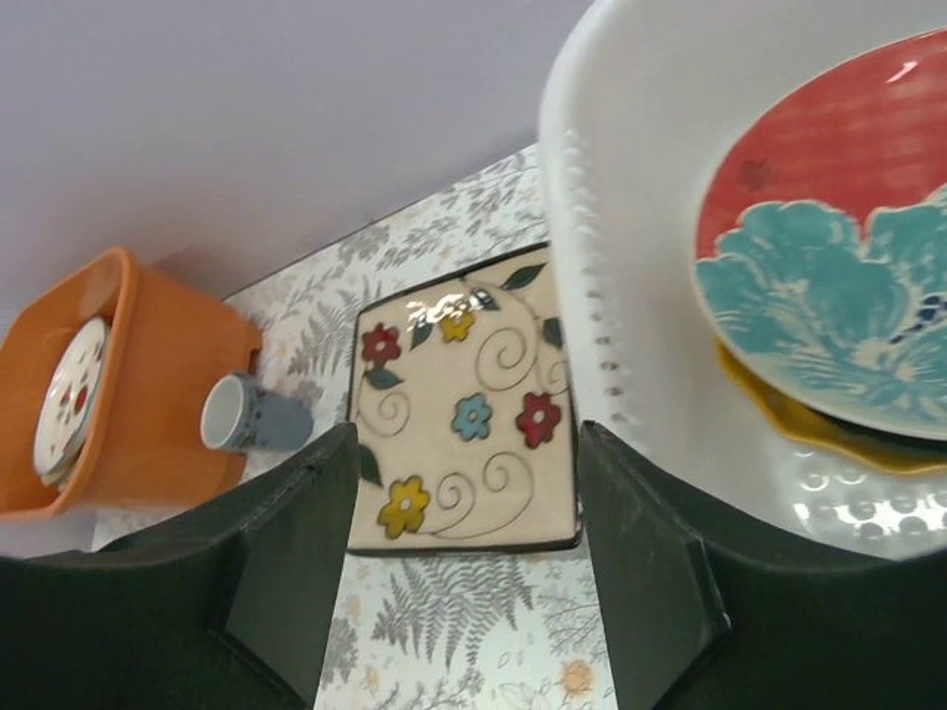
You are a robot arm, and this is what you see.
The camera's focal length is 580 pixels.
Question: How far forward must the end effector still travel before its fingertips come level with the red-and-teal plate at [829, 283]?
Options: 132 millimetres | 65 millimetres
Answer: 132 millimetres

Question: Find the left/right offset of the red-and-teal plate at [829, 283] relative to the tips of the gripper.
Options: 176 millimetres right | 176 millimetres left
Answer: 176 millimetres right

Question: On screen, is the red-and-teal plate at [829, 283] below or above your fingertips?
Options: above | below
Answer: above

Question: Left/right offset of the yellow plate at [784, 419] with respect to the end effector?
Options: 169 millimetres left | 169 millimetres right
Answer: 169 millimetres right

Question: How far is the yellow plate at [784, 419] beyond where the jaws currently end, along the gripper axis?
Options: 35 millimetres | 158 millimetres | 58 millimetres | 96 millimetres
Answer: 96 millimetres

